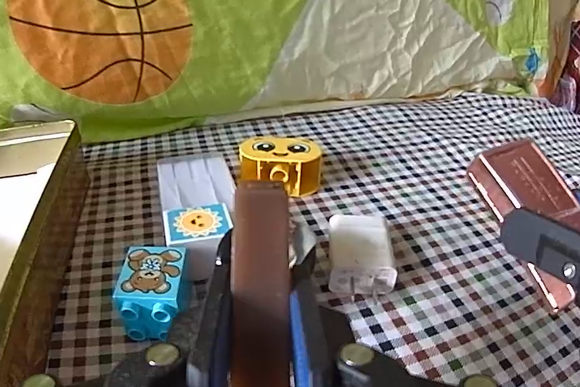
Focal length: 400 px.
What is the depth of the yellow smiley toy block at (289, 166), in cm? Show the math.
True span ≈ 5.8 cm
Endpoints: (240, 163), (320, 168)
Span in pixels = √((320 - 240)² + (168 - 163)²) = 80 px
Depth = focal length × true span / span in pixels = 400 × 5.8 / 80 = 29.0 cm
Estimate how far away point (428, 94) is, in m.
0.459
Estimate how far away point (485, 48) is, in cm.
45.5
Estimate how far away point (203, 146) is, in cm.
36.9
